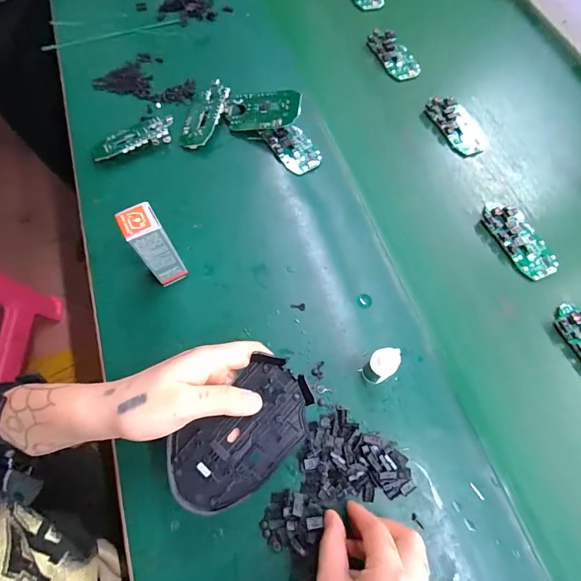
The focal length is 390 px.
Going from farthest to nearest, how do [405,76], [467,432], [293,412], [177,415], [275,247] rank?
[405,76] → [275,247] → [467,432] → [293,412] → [177,415]

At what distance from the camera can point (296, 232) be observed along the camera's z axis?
41.5 cm

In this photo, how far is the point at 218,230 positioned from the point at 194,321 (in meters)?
0.10

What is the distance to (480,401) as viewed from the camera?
357 mm

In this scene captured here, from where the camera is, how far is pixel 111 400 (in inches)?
10.44

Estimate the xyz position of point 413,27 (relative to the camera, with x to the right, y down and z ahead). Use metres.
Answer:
(0.234, -0.501, 0.738)

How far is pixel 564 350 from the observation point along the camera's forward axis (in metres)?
0.39

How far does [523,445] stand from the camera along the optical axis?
1.122ft

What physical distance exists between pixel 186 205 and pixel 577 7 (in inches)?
27.01

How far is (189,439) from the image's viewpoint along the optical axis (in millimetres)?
276

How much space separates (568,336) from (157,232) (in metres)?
0.40

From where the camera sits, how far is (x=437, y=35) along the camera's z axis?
0.74 metres

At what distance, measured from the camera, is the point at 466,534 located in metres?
0.31

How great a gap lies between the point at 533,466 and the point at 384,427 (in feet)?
0.43

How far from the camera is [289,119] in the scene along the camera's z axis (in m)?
0.44

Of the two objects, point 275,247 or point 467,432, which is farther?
point 275,247

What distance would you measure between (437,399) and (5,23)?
2.522 ft

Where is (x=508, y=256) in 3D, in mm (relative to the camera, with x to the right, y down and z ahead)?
(235, -37, 419)

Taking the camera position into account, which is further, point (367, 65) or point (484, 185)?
point (367, 65)

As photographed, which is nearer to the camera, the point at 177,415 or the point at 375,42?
the point at 177,415

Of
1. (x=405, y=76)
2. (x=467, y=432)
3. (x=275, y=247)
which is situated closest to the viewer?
(x=467, y=432)

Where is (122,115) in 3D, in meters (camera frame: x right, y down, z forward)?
(-0.211, -0.219, 0.486)

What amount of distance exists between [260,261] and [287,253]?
0.098 feet
